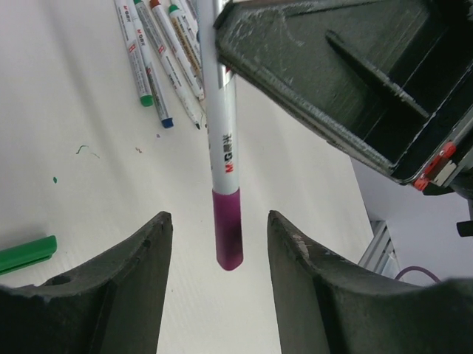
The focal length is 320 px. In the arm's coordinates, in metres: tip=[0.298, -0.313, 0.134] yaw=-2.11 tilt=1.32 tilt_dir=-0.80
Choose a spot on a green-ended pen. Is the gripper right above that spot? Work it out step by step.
Green-ended pen: pixel (9, 259)
Spot straight below the gripper: (99, 241)
Offset right in the picture ≈ -0.056 m
Offset up in the picture ≈ -0.016 m
Picture right, in the arm's axes = (cos(yaw), sin(yaw)) = (cos(-2.11), sin(-2.11)) = (-0.513, -0.858)
Picture up, in the arm's axes = (-sin(yaw), cos(yaw)) = (0.858, -0.513)
Move = offset right × picture right + offset up × picture up = -0.056 × (-0.513, -0.858) + (-0.016) × (0.858, -0.513) = (0.015, 0.056) m
New position = tip + move = (0.298, -0.313) + (0.015, 0.056) = (0.313, -0.257) m
Distance to move = √(0.015² + 0.056²) = 0.058 m
Lined up (within 0.02 m)? 0.058 ≥ 0.02, so no
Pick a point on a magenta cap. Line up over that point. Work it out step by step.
Magenta cap: pixel (228, 215)
Spot straight below the gripper: (99, 241)
Offset right in the picture ≈ -0.011 m, ignoring height (the point only appears right of the landing spot because of the viewpoint)
Offset up in the picture ≈ -0.003 m
Picture right, in the arm's axes = (cos(yaw), sin(yaw)) = (cos(-2.11), sin(-2.11)) = (-0.513, -0.858)
Picture up, in the arm's axes = (-sin(yaw), cos(yaw)) = (0.858, -0.513)
Move = offset right × picture right + offset up × picture up = -0.011 × (-0.513, -0.858) + (-0.003) × (0.858, -0.513) = (0.003, 0.011) m
New position = tip + move = (0.298, -0.313) + (0.003, 0.011) = (0.301, -0.302) m
Distance to move = √(0.003² + 0.011²) = 0.011 m
Lined up already (within 0.02 m)? 0.011 < 0.02, so yes
